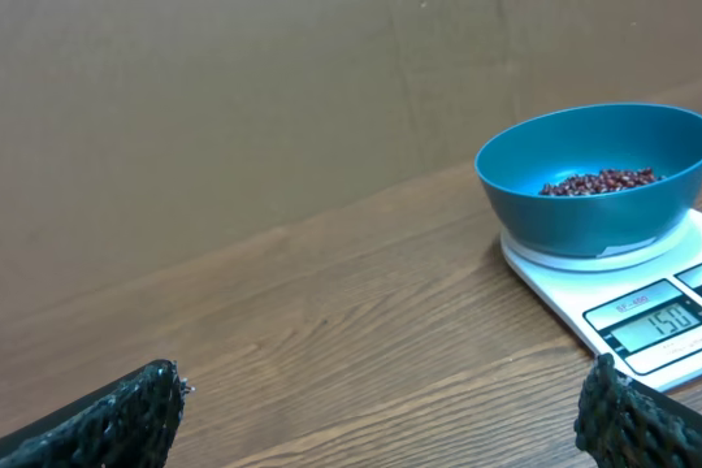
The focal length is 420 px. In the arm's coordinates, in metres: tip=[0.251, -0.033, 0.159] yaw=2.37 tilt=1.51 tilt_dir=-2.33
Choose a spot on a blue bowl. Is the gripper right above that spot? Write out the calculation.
Blue bowl: pixel (622, 135)
Where the gripper would land: below the image
Offset right in the image ≈ 0.192 m
Offset up in the image ≈ 0.303 m
Image right, in the arm's axes = (cos(yaw), sin(yaw)) = (cos(2.37), sin(2.37)) = (-0.717, 0.697)
Image up, in the arm's axes = (-sin(yaw), cos(yaw)) = (-0.697, -0.717)
Move = offset right · image right + offset up · image up = 0.192 · (-0.717, 0.697) + 0.303 · (-0.697, -0.717) = (-0.349, -0.083) m
New position = tip + move = (0.251, -0.033) + (-0.349, -0.083) = (-0.098, -0.116) m
Length of the move = √((-0.349)² + (-0.083)²) = 0.359 m
Lined up (within 0.02 m)? 0.359 ≥ 0.02, so no
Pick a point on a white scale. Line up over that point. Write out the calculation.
White scale: pixel (679, 304)
Where the gripper would land: below the image
Offset right in the image ≈ 0.159 m
Offset up in the image ≈ 0.152 m
Image right, in the arm's axes = (cos(yaw), sin(yaw)) = (cos(2.37), sin(2.37)) = (-0.717, 0.697)
Image up, in the arm's axes = (-sin(yaw), cos(yaw)) = (-0.697, -0.717)
Move = offset right · image right + offset up · image up = 0.159 · (-0.717, 0.697) + 0.152 · (-0.697, -0.717) = (-0.220, 0.002) m
New position = tip + move = (0.251, -0.033) + (-0.220, 0.002) = (0.031, -0.031) m
Length of the move = √((-0.220)² + 0.002²) = 0.220 m
Already lined up (within 0.02 m)? 0.220 ≥ 0.02, so no
